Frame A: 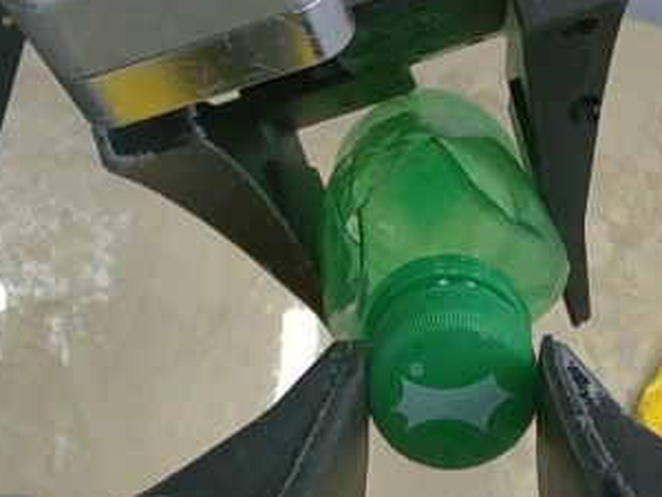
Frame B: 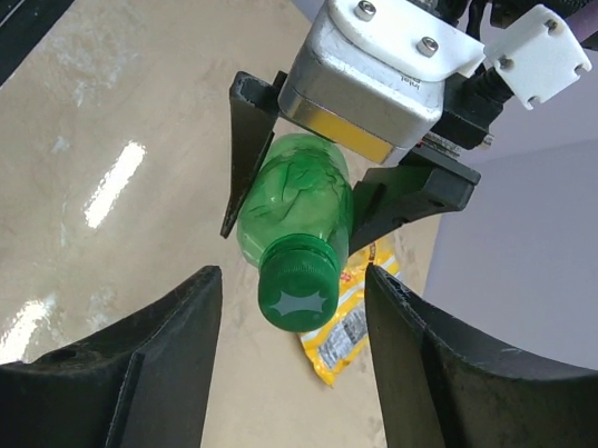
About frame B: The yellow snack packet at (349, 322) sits 657 millimetres from the camera.
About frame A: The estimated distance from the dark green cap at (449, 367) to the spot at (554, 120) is 85 millimetres.
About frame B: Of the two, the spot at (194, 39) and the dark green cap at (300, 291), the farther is the spot at (194, 39).
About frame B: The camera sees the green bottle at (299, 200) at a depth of 198 millimetres.
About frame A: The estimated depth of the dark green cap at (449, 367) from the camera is 135 millimetres.
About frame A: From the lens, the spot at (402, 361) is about 136 millimetres away.
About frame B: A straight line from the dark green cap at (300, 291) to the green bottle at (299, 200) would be 54 millimetres long.
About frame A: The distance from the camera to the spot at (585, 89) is 189 millimetres.
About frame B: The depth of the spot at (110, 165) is 471 millimetres.
